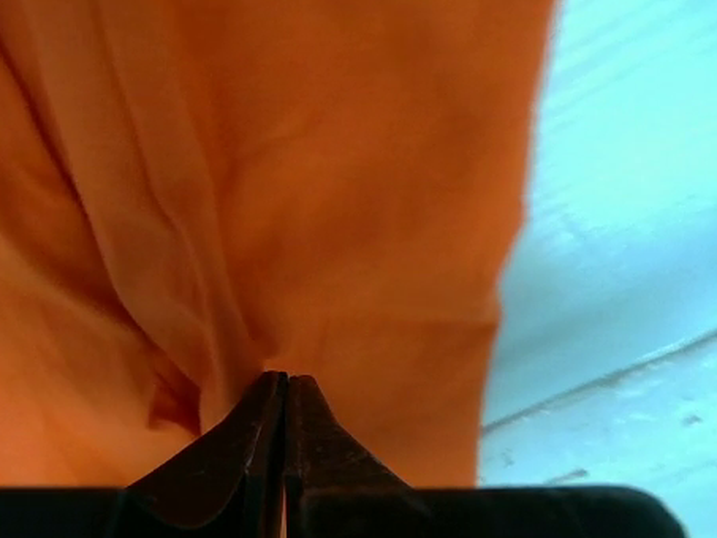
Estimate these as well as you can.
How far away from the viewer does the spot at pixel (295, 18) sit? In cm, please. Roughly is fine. 10
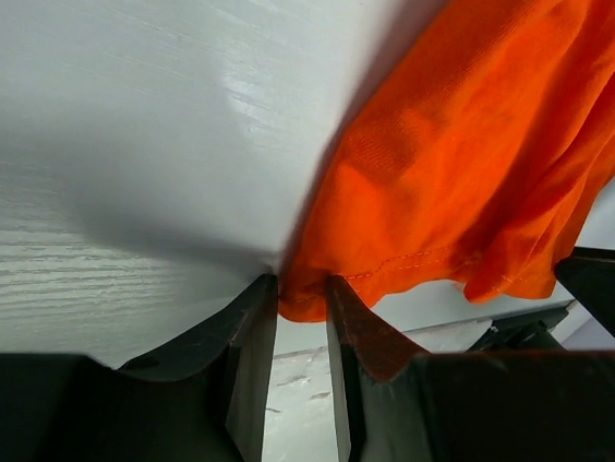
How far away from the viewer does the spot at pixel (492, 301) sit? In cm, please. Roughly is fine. 32
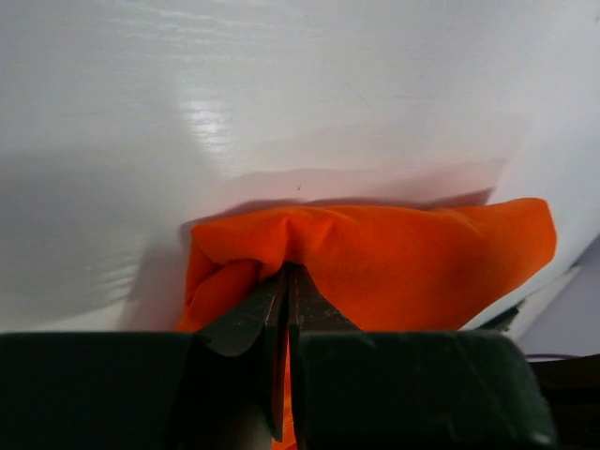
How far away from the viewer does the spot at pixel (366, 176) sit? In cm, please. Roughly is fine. 15
